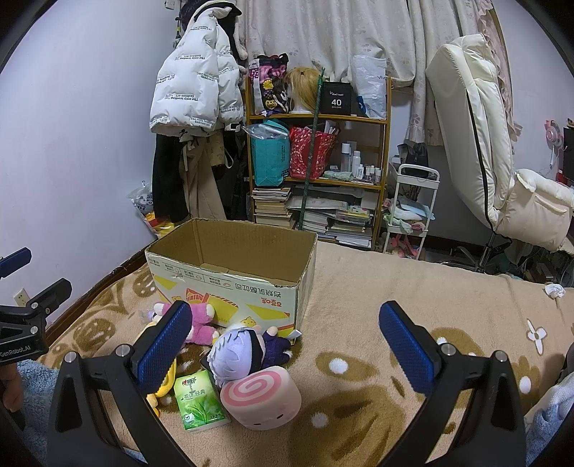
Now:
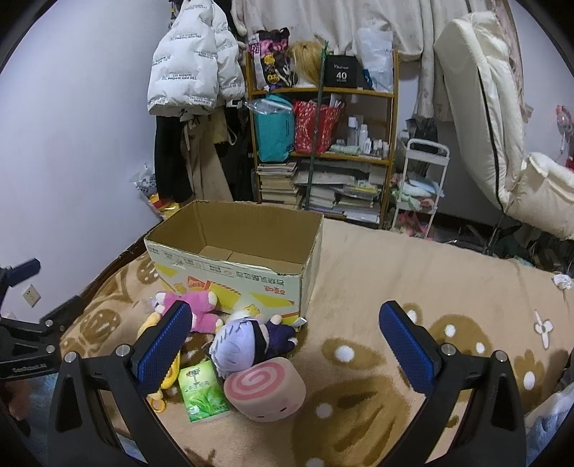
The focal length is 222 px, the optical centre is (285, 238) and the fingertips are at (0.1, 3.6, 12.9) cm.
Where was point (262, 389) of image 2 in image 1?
[259, 395]
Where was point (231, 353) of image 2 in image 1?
[230, 360]
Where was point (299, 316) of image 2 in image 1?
[294, 328]
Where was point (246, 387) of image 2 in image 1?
[243, 394]
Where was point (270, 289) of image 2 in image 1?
[267, 301]
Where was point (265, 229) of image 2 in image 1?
[262, 247]
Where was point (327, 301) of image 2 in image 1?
[321, 317]
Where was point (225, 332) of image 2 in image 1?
[224, 340]
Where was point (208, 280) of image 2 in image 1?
[206, 292]
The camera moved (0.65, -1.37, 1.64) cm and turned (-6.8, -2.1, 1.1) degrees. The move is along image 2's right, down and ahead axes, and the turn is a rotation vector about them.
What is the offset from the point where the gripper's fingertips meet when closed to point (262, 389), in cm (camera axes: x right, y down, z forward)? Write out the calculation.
In image 1: (259, 395)
Lens distortion: too large to triangulate
Depth by eye ~ 18.0 cm
Right of the camera ~ -2.2 cm
Down from the camera ~ 14.7 cm
Offset = (right, down, depth) - fingertips = (-2.2, 14.7, 18.0) - (0.1, 3.6, 12.9) = (-2.3, 11.1, 5.1) cm
Would the fingertips close on that exact spot? no
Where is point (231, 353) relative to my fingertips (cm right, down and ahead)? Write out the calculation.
In image 1: (230, 360)
Lens distortion: too large to triangulate
Depth by eye ~ 20.1 cm
Right of the camera ~ -5.5 cm
Down from the camera ~ 11.8 cm
Offset = (right, down, depth) - fingertips = (-5.5, 11.8, 20.1) - (0.1, 3.6, 12.9) = (-5.6, 8.2, 7.2) cm
Would the fingertips close on that exact spot? no
